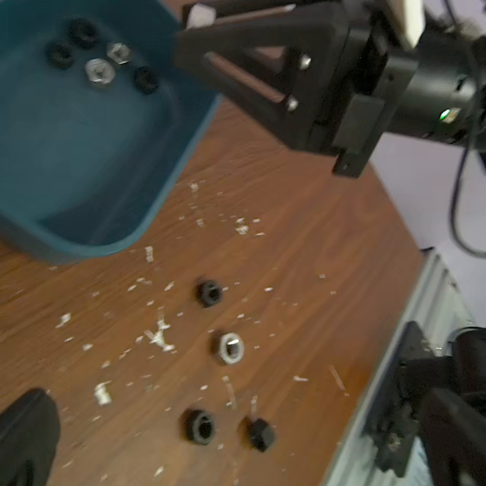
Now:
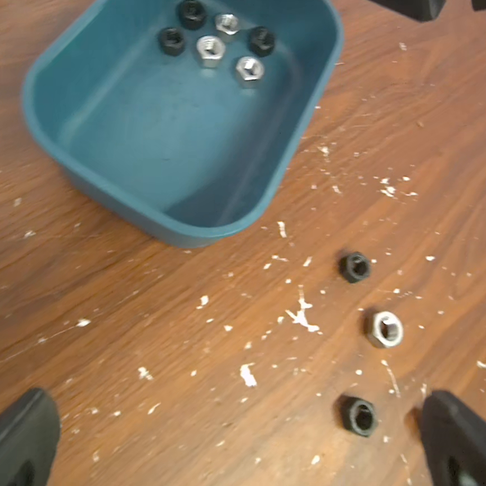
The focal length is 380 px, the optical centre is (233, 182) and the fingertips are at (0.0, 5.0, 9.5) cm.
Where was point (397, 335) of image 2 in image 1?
[238, 354]
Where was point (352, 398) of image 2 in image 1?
[196, 411]
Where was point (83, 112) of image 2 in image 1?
out of view
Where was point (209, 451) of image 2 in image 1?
[54, 474]
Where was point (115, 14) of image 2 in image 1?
[5, 15]
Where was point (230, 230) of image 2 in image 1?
[108, 251]
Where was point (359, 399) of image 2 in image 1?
[202, 412]
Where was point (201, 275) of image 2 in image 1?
[65, 293]
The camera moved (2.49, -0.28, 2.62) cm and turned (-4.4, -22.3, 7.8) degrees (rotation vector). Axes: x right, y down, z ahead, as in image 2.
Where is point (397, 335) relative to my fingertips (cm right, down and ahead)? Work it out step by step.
In image 1: (238, 354)
Lens distortion: small, but non-square pixels can throw off triangulation
Depth: about 28.7 cm
Right of the camera: about 12.4 cm
Down from the camera: about 10.7 cm
From the fingertips = (right, down, depth) - fingertips = (12.4, 10.7, 28.7) - (0.0, 5.0, 9.5) = (12.4, 5.7, 19.2) cm
Would closing now pinch that exact spot? no
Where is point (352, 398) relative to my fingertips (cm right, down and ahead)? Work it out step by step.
In image 1: (196, 411)
Lens distortion: small, but non-square pixels can throw off triangulation
Depth: about 26.7 cm
Right of the camera: about 8.3 cm
Down from the camera: about 14.1 cm
From the fingertips = (right, down, depth) - fingertips = (8.3, 14.1, 26.7) - (0.0, 5.0, 9.5) = (8.3, 9.1, 17.2) cm
Would closing now pinch that exact spot? no
